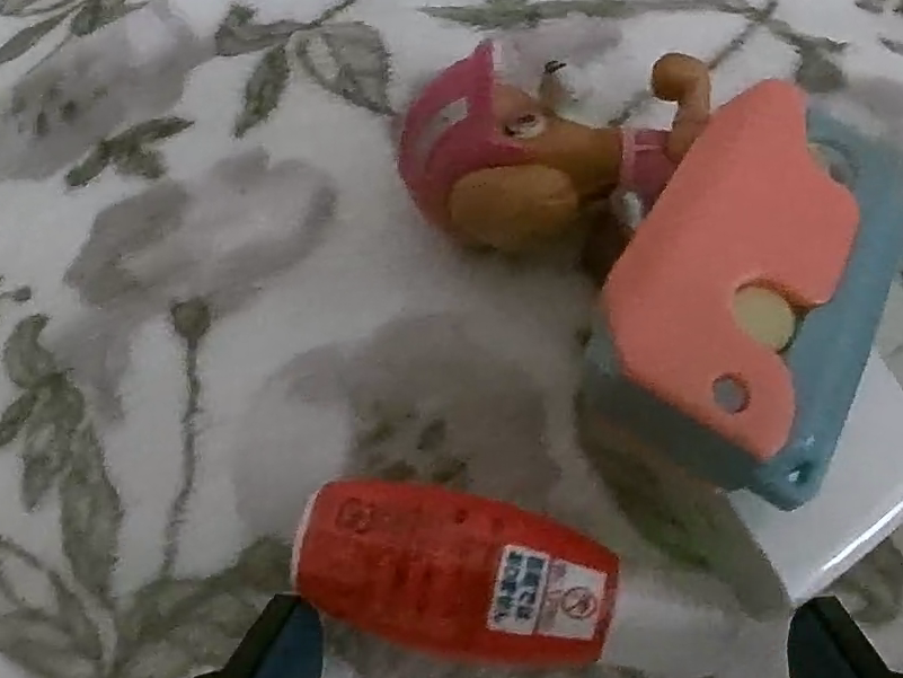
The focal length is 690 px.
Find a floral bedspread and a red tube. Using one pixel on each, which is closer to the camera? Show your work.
Floral bedspread: at (104, 188), depth ≈ 14.0 cm
Red tube: at (456, 589), depth ≈ 10.6 cm
Depths: 10.6 < 14.0
Closer: red tube
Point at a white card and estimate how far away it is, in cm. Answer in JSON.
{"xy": [859, 487], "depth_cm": 10.8}
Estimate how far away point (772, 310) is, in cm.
9.6
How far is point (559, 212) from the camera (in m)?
0.117
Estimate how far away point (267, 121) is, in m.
0.148
